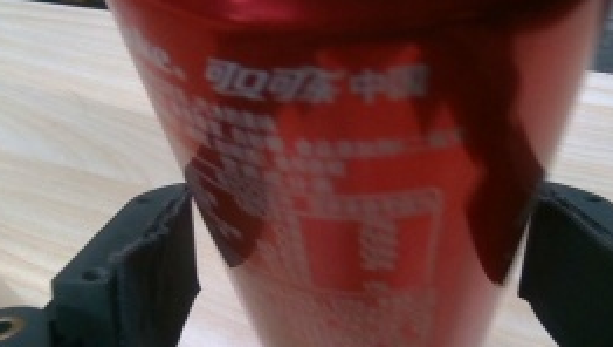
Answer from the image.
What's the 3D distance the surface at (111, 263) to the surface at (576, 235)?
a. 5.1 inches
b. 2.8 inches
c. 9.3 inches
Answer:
b
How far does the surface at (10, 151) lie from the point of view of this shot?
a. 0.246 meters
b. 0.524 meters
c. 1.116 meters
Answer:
a
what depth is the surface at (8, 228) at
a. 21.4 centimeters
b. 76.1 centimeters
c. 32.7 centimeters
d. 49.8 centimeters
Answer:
a
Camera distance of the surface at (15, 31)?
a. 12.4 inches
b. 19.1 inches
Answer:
a
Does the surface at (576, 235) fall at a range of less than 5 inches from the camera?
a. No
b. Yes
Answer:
b
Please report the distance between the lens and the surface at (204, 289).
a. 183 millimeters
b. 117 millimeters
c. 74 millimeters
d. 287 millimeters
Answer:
a
